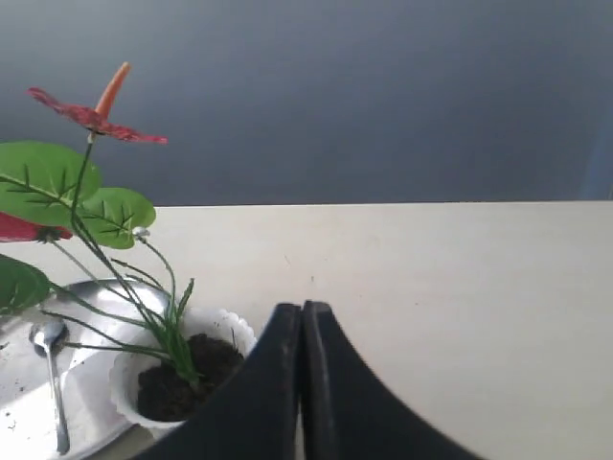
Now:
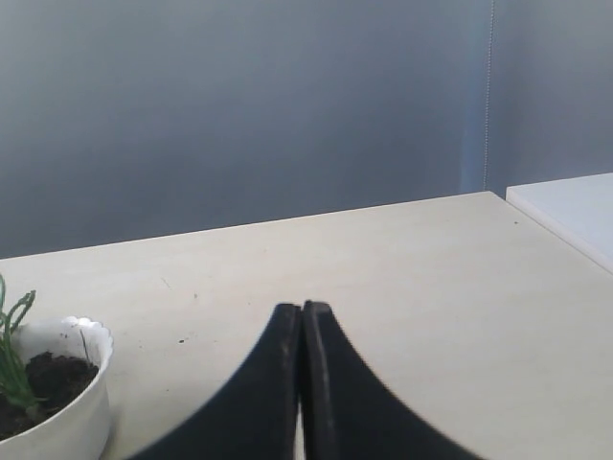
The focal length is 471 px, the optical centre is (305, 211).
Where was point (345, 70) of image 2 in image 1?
[480, 38]
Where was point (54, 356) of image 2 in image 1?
[207, 337]
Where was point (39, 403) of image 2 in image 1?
[199, 378]
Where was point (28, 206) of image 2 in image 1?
[165, 147]
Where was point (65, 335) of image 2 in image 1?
[218, 324]
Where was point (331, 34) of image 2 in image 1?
out of view
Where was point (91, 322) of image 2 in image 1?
[239, 319]
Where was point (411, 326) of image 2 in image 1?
[512, 352]
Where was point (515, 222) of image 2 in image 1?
out of view
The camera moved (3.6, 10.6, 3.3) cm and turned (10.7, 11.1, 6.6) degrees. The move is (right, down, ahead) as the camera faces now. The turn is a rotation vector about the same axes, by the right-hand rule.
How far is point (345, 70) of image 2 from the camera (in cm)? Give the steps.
Same point in image 1: (480, 38)
Lens distortion: small
Corrected for the turn = (480, 38) rotated by (-10.7, -11.1, -6.6) degrees = (362, 126)
Disparity in y = 126 - 70 = 56 px
Pixels from centre = 126 - 211 = -85 px
Depth = (focal length × move down - pixels from centre × move ahead) / disparity = (471 × 10.6 - (-85) × 3.3) / 56 = (4992.6 - (-280.5)) / 56 = 5273.1 / 56 = 94.2 cm
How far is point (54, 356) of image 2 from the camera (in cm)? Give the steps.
Same point in image 1: (207, 337)
Lens distortion: small
Corrected for the turn = (207, 337) rotated by (-10.7, -11.1, -6.6) degrees = (118, 467)
Disparity in y = 467 - 356 = 111 px
Pixels from centre = 467 - 211 = 256 px
Depth = (focal length × move down - pixels from centre × move ahead) / disparity = (471 × 10.6 - 256 × 3.3) / 111 = (4992.6 - 844.8) / 111 = 4147.8 / 111 = 37.4 cm
